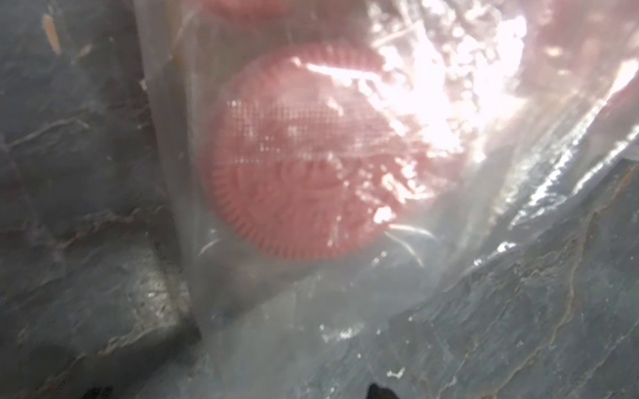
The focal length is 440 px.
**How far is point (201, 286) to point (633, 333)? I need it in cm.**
Roughly 26.5 centimeters.

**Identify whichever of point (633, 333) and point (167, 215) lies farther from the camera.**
Point (633, 333).

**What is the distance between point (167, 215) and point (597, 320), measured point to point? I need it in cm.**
Roughly 23.2 centimeters.

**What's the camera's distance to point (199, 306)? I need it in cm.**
Roughly 10.8 centimeters.

